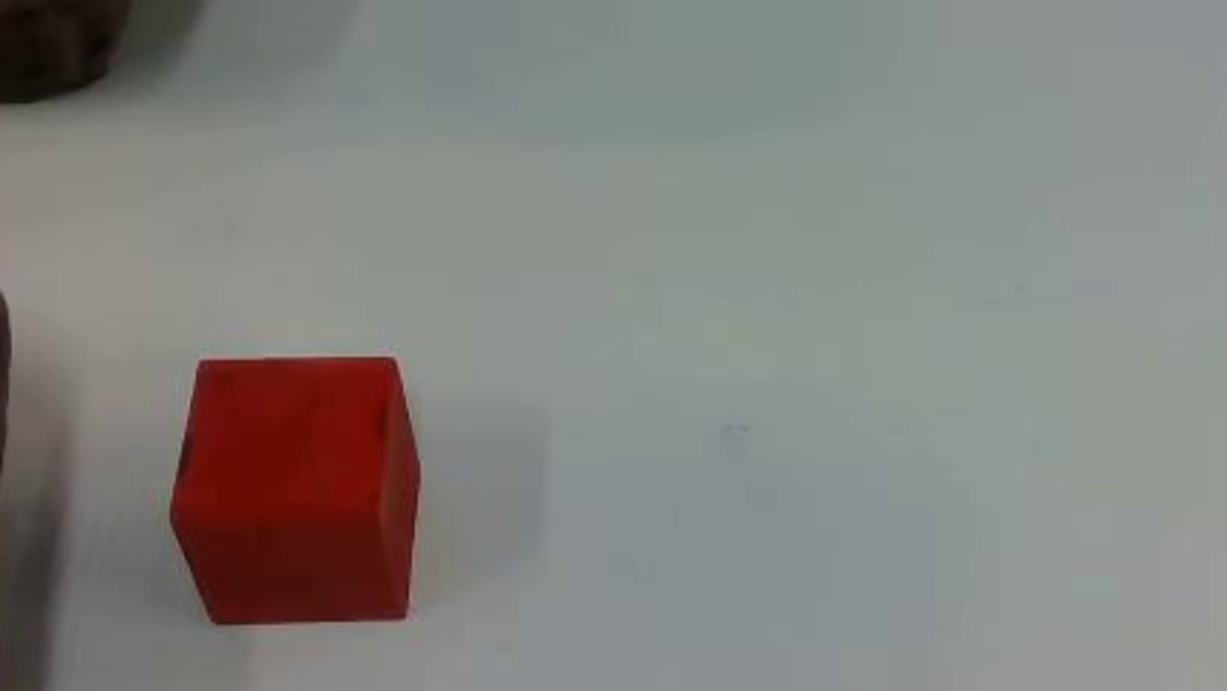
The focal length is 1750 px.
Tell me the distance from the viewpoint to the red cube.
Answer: around 0.408 m
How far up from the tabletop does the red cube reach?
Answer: around 0.053 m
